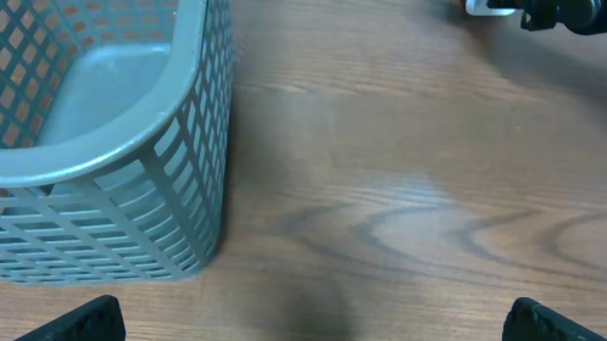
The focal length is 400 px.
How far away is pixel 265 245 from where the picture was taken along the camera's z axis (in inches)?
17.34

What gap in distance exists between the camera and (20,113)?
47.8 cm

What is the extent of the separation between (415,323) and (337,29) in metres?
0.460

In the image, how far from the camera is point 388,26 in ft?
2.117

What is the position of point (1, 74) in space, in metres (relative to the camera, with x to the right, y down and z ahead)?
(-0.340, -0.108, 0.450)

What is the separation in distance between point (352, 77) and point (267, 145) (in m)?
0.171

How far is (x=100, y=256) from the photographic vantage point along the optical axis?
12.88 inches

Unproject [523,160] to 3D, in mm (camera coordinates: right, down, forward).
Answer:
(279, -13, 495)

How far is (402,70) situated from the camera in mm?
589

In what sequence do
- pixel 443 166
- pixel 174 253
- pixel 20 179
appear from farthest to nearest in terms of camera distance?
pixel 443 166, pixel 174 253, pixel 20 179

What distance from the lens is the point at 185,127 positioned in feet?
0.843

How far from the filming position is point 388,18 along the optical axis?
0.655 meters

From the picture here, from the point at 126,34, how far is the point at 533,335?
0.647 metres

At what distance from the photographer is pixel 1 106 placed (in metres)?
0.446

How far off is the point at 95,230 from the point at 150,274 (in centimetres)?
13.0

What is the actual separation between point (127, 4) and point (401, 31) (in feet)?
1.344

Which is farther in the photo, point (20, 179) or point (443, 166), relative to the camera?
point (443, 166)

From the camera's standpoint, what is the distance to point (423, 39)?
0.624 metres

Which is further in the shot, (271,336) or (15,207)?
(271,336)

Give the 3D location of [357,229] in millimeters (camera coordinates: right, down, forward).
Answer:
(62, 67, 449)

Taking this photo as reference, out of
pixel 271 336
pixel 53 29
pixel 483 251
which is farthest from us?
pixel 53 29

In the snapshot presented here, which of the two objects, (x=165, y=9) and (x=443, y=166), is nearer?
(x=443, y=166)

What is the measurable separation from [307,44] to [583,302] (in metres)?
0.493
